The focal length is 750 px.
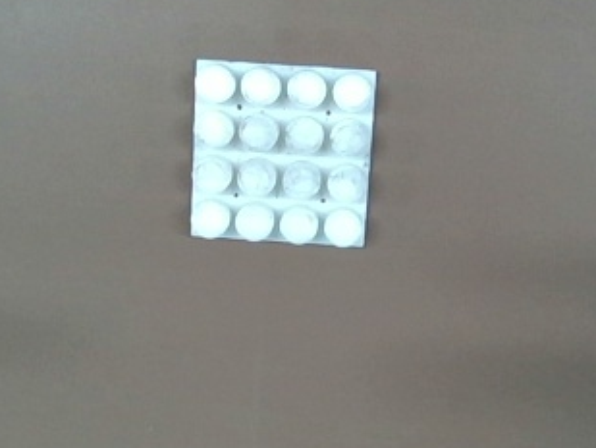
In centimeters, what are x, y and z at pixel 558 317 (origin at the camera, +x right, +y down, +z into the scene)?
(19.5, 7.0, 54.9)

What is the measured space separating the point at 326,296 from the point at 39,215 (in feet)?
0.726

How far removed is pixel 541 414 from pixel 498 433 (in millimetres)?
36

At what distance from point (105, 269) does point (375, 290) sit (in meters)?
0.202

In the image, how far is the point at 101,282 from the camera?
568mm

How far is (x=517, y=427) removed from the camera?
56.6 centimetres

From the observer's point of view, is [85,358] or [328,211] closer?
[328,211]

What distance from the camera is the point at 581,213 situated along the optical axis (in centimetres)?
53.4

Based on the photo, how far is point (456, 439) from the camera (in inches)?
22.49

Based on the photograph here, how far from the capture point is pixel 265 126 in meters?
0.526

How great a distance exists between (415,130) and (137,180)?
205 millimetres

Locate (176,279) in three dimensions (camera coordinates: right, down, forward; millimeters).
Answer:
(-90, 41, 564)

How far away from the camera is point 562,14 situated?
0.511m

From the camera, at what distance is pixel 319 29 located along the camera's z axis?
0.525 metres

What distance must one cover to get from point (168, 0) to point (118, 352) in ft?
0.863

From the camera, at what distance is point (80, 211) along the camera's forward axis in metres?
0.559

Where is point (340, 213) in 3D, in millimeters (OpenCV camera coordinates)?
(31, -8, 539)

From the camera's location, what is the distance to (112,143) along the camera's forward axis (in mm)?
549

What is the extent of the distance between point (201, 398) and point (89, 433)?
0.307 feet

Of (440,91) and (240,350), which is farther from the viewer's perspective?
(240,350)
